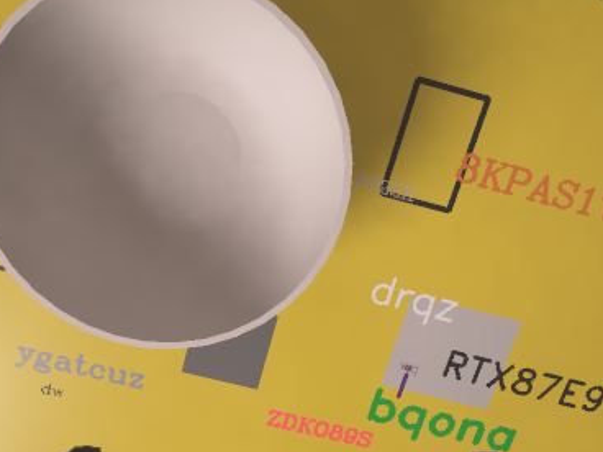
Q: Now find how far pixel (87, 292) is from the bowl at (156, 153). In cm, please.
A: ~6.9 cm
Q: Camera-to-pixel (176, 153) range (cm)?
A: ~25.7 cm
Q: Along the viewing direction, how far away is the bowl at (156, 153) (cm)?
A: ~25.6 cm
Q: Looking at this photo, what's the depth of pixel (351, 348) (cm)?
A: ~28.8 cm
